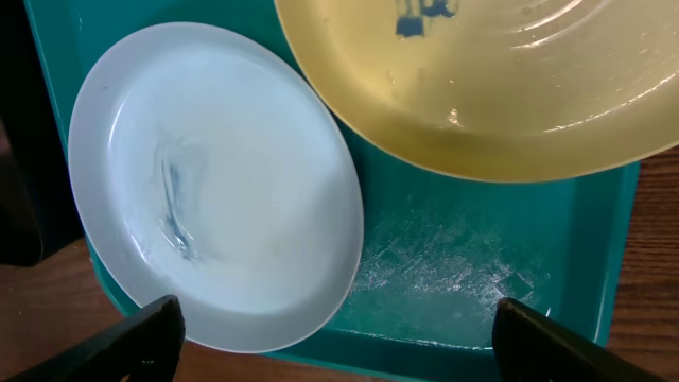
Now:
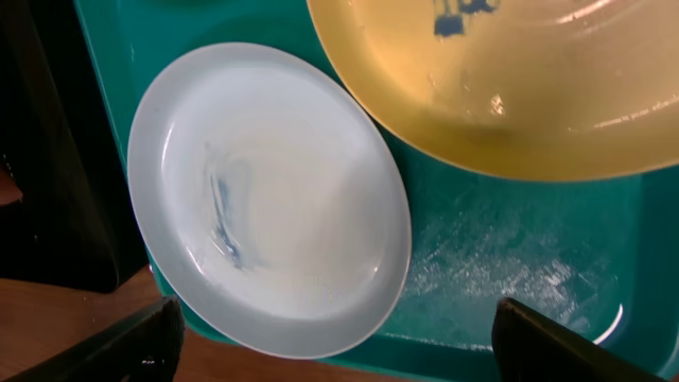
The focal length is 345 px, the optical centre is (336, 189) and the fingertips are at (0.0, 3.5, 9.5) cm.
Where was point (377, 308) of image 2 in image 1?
[327, 302]
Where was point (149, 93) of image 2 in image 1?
[96, 68]
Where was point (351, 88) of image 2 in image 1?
[312, 80]
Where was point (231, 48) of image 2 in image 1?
[189, 28]
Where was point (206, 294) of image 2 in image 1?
[151, 285]
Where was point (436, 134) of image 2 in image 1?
[394, 132]
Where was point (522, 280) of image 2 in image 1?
[466, 277]
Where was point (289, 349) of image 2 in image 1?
[238, 343]
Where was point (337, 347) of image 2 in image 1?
[287, 341]
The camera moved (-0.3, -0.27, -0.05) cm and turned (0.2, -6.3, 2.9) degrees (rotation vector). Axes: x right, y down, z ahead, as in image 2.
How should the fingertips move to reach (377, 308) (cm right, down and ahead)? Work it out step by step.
Same point in image 1: (327, 302)
Lens distortion: small
Corrected for the turn = (327, 302) rotated by (-0.2, 6.3, -2.9) degrees = (371, 303)
Parallax in x = 371 − 377 = -6 px, too small to triangulate
Depth ≈ 18.7 cm
Right of the camera = (x − centre x) × depth ÷ focal length = (377 − 336) × 18.7 ÷ 345 = 2.2 cm
Down from the camera = (y − centre y) × depth ÷ focal length = (308 − 189) × 18.7 ÷ 345 = 6.5 cm
From the fingertips = (right, down, depth) − fingertips = (2.2, 6.5, 18.7) − (0.0, 3.5, 9.5) = (2.2, 3.0, 9.2) cm
Between the fingers? no
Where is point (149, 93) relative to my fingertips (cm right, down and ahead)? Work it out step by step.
Same point in image 1: (96, 68)
Lens distortion: small
Corrected for the turn = (96, 68) rotated by (-0.2, 6.3, -2.9) degrees = (143, 88)
Parallax in x = 143 − 149 = -6 px, too small to triangulate
Depth ≈ 19.5 cm
Right of the camera = (x − centre x) × depth ÷ focal length = (149 − 336) × 19.5 ÷ 345 = -10.6 cm
Down from the camera = (y − centre y) × depth ÷ focal length = (93 − 189) × 19.5 ÷ 345 = -5.4 cm
From the fingertips = (right, down, depth) − fingertips = (-10.6, -5.4, 19.5) − (0.0, 3.5, 9.5) = (-10.6, -8.9, 10.0) cm
Between the fingers? no
